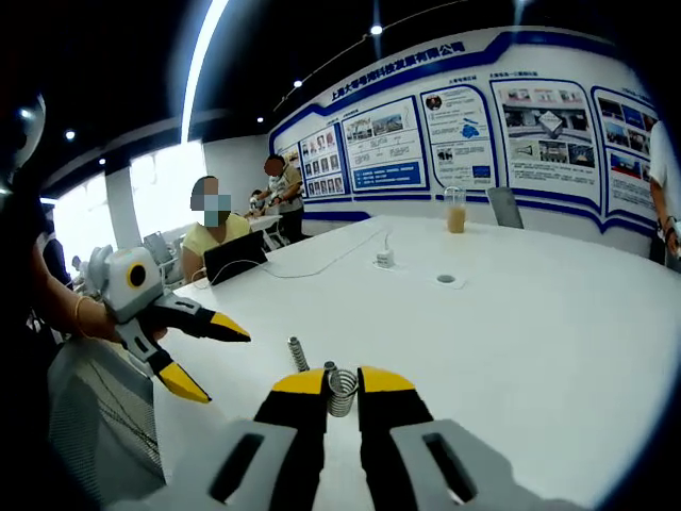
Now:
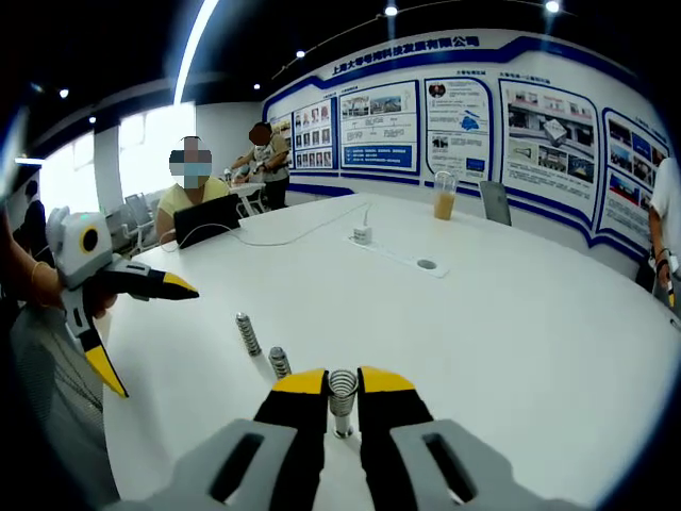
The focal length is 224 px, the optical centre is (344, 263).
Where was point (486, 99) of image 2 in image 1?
[482, 104]
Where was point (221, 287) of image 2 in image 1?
[262, 319]
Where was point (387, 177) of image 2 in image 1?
[399, 195]
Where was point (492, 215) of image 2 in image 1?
[503, 220]
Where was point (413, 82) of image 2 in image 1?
[410, 98]
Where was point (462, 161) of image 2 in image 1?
[468, 170]
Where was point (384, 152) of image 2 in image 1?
[393, 172]
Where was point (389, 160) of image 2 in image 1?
[399, 178]
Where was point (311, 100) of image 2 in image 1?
[315, 128]
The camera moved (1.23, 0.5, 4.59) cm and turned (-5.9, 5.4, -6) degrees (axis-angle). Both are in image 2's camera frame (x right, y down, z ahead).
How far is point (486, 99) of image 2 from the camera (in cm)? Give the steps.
Match in image 1: (482, 104)
Lens distortion: too large to triangulate
Depth: about 123.8 cm
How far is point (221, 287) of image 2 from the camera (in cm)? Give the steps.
Match in image 1: (262, 319)
Lens distortion: too large to triangulate
Depth: about 36.3 cm
